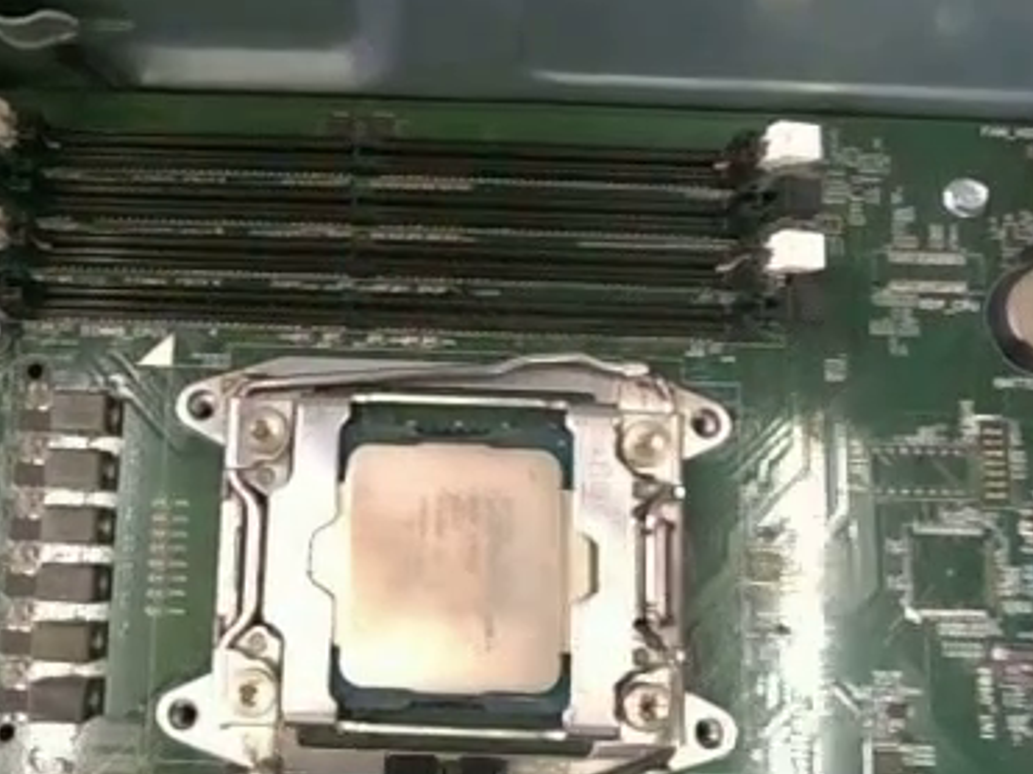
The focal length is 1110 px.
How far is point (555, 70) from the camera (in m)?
0.209
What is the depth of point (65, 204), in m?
0.209
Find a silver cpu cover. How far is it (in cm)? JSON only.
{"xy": [455, 580], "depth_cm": 19.4}
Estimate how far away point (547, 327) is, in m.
0.208
